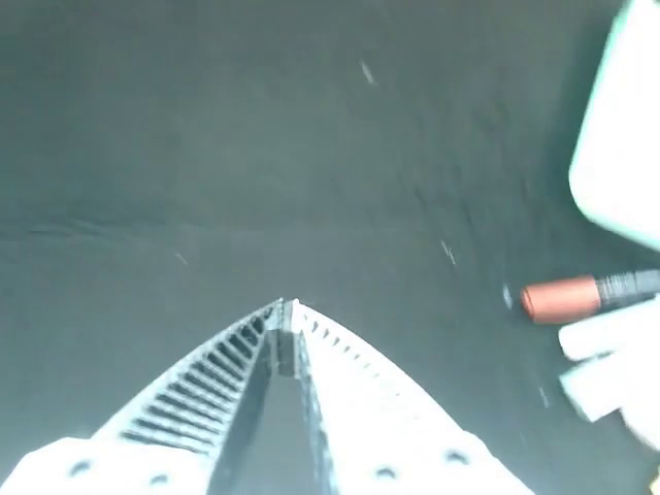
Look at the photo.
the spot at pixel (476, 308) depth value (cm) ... 28.0
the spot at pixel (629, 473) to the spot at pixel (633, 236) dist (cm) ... 13.7
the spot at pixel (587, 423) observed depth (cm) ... 26.8
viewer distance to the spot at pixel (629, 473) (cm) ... 26.4
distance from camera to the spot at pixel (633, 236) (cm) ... 28.0
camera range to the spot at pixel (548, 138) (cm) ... 29.5
